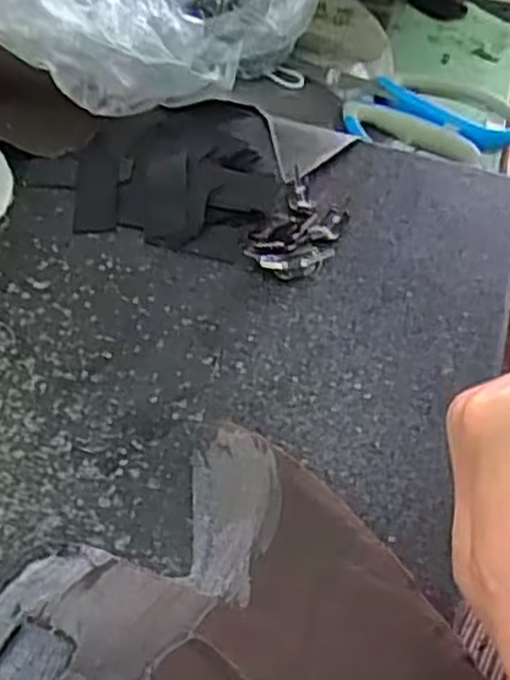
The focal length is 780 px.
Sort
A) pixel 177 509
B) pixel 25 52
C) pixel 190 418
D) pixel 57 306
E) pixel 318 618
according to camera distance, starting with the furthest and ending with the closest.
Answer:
pixel 25 52 > pixel 57 306 > pixel 190 418 > pixel 177 509 > pixel 318 618

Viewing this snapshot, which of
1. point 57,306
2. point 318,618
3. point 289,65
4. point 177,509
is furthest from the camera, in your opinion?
point 289,65

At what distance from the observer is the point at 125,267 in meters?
0.36

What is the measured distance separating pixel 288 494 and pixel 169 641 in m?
0.07

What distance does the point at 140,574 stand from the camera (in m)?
0.26

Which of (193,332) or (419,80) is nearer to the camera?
(193,332)

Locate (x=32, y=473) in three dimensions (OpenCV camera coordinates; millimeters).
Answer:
(-84, 50, 286)

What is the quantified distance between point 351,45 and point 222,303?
0.24 meters

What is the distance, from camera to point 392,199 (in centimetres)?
40.3

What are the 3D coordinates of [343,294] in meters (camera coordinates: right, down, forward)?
(0.040, -0.020, 0.358)

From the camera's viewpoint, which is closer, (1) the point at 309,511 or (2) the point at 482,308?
(1) the point at 309,511

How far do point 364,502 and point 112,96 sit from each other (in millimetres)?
237

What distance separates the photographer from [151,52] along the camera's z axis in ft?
1.22

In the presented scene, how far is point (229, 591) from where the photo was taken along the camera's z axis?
0.846 feet

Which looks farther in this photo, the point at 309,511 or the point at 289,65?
the point at 289,65

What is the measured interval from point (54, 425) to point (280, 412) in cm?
9.0

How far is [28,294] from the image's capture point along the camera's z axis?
0.34 metres

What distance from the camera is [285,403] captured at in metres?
0.32

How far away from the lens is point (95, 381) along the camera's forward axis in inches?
12.46

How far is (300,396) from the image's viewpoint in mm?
320

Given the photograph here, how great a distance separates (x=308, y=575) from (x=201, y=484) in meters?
0.05

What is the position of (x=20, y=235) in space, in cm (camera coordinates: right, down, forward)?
(-11.0, -4.8, 36.6)
